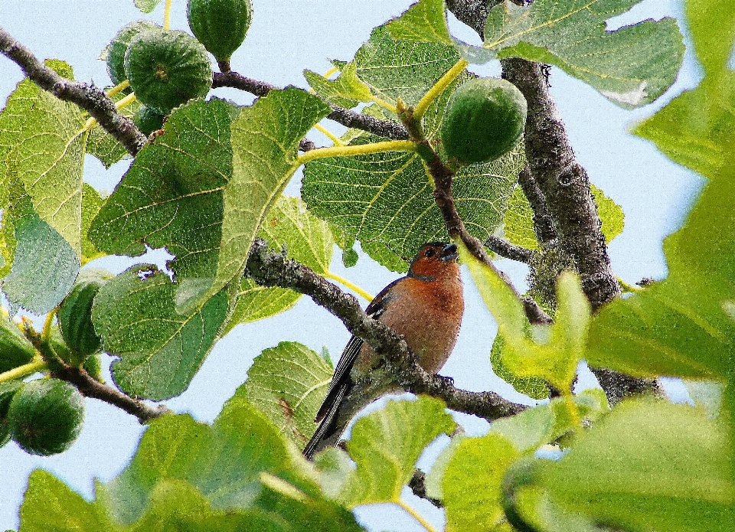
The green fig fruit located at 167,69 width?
1.8 inches
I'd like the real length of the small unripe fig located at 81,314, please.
2.2 inches
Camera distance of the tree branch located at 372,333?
25.0 inches
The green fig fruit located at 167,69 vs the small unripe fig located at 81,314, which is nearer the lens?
the green fig fruit
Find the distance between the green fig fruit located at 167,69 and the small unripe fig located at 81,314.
6.9 inches
